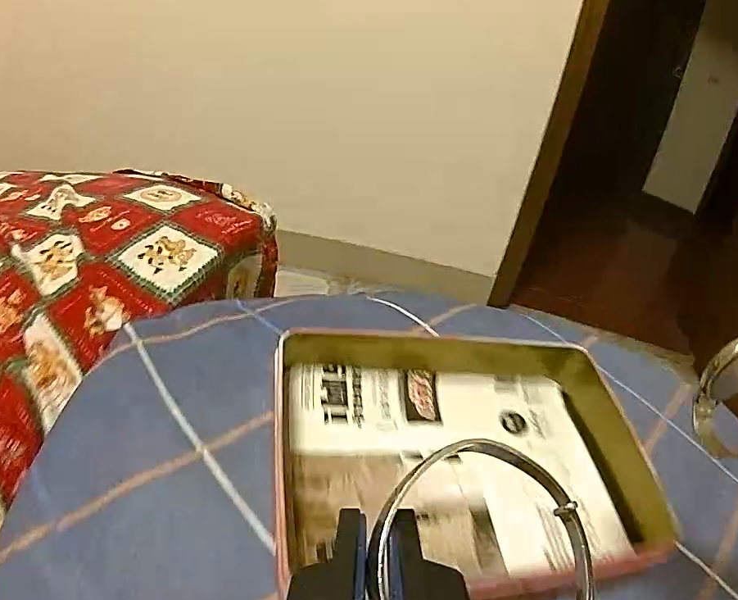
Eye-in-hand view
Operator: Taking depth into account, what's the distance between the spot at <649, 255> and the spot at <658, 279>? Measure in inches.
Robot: about 11.7 in
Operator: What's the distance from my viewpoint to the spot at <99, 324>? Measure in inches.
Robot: about 13.1 in
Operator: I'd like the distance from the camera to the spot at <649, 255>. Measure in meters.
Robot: about 2.341 m
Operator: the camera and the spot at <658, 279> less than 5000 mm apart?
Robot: yep
